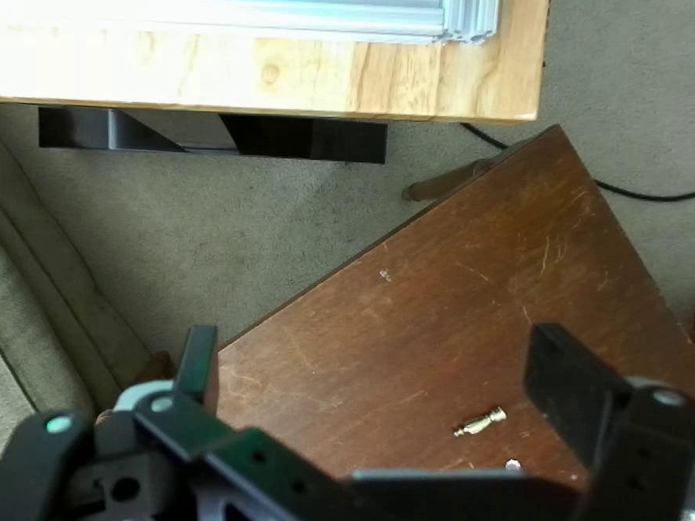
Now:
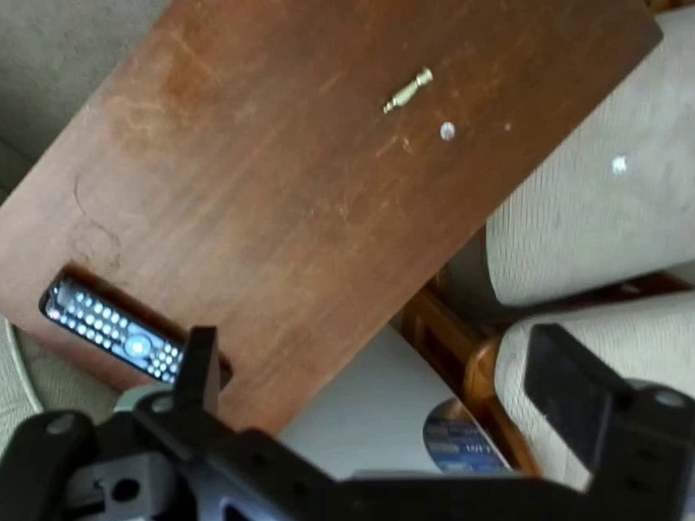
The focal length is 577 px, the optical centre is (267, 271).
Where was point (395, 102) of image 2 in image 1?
[467, 429]
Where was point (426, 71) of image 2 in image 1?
[501, 410]
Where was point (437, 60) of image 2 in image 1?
[512, 402]
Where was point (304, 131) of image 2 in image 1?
[378, 432]
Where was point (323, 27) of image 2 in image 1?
[415, 352]
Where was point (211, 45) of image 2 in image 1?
[314, 344]
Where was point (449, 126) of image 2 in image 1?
[515, 462]
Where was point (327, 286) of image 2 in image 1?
out of view
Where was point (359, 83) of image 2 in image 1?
[437, 404]
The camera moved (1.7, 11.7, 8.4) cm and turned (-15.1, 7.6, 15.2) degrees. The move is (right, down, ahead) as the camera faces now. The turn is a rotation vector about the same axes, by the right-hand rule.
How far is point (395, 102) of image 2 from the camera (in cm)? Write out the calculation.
Match in image 1: (467, 429)
Lens distortion: small
Corrected for the turn = (467, 429) rotated by (15.1, -7.6, -15.2) degrees = (394, 228)
Disparity in y = 228 - 102 = 126 px
Pixels from centre = 228 - 271 = -43 px
Depth = (focal length * move down - pixels from centre * move ahead) / disparity = (577 * 11.7 - (-43) * 8.4) / 126 = (6750.9 - (-361.2)) / 126 = 7112.1 / 126 = 56.4 cm
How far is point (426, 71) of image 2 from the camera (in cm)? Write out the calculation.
Match in image 1: (501, 410)
Lens distortion: small
Corrected for the turn = (501, 410) rotated by (15.1, -7.6, -15.2) degrees = (420, 202)
Disparity in y = 202 - 71 = 131 px
Pixels from centre = 202 - 271 = -69 px
Depth = (focal length * move down - pixels from centre * move ahead) / disparity = (577 * 11.7 - (-69) * 8.4) / 131 = (6750.9 - (-579.6)) / 131 = 7330.5 / 131 = 56.0 cm
